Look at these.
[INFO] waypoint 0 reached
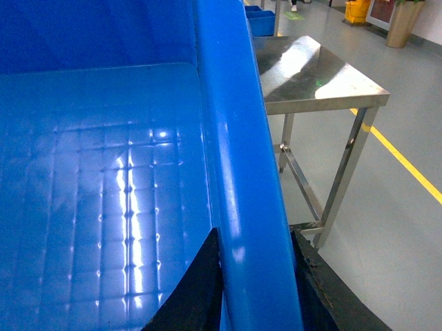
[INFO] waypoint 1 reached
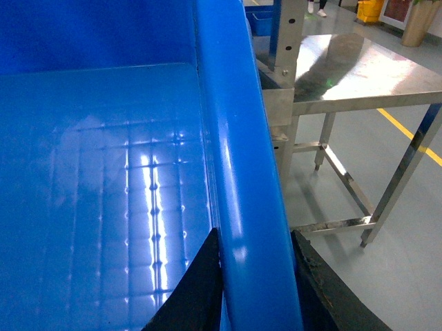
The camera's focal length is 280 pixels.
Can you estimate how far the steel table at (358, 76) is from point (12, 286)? 0.977m
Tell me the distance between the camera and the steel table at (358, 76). 0.884m
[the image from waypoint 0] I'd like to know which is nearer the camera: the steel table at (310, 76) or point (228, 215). point (228, 215)
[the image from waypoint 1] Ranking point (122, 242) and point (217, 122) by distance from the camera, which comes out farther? point (122, 242)
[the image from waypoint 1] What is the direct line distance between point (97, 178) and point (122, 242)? 0.061m
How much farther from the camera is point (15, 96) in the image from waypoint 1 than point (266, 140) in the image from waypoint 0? 0.184m
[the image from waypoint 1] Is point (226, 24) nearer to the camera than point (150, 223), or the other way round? point (226, 24)
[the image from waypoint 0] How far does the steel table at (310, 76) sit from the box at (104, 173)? 0.790m
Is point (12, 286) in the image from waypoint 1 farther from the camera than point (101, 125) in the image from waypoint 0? no
